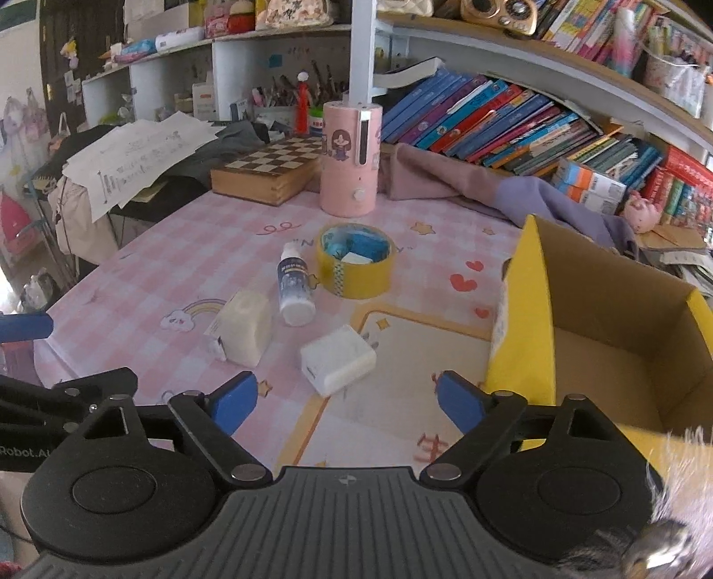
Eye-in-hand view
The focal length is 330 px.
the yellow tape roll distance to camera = 14.1 inches
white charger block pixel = (338, 360)
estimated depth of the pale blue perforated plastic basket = no pale blue perforated plastic basket in view
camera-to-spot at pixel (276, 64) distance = 32.6 inches
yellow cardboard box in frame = yep
